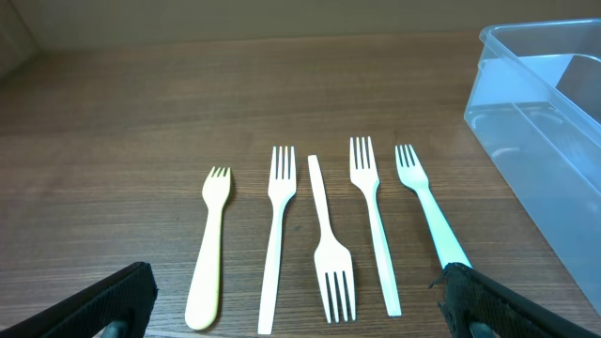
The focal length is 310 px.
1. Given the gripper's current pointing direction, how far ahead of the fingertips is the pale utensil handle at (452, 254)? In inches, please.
Approx. 4.3 in.
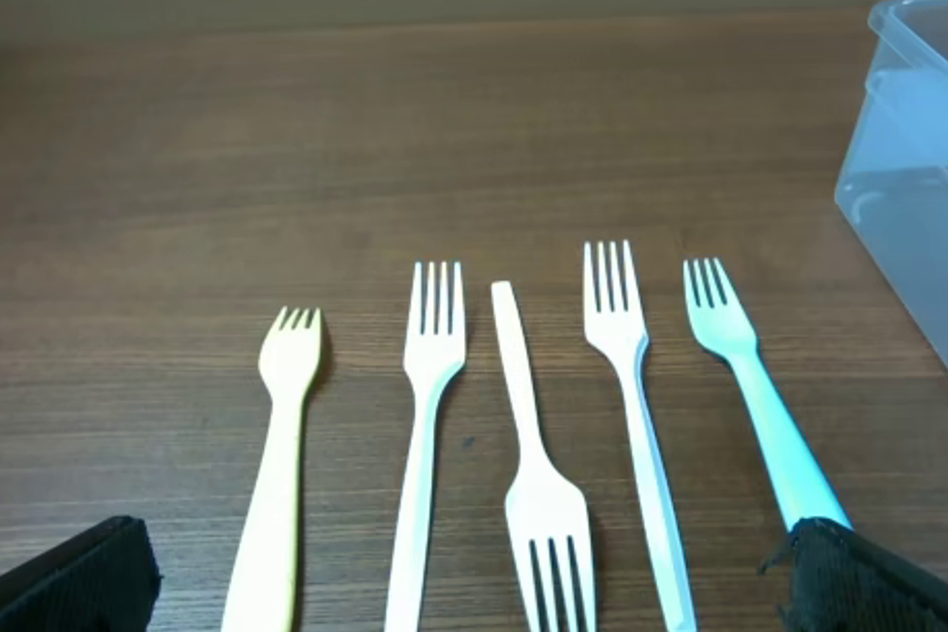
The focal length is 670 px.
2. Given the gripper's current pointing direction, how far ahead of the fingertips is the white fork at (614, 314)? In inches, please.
Approx. 8.0 in.
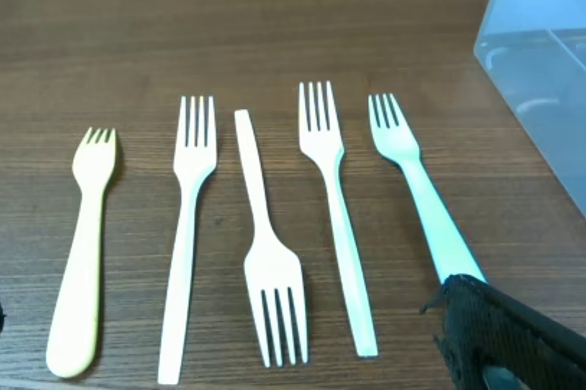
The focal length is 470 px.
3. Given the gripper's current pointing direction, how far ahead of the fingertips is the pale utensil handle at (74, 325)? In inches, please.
Approx. 3.5 in.
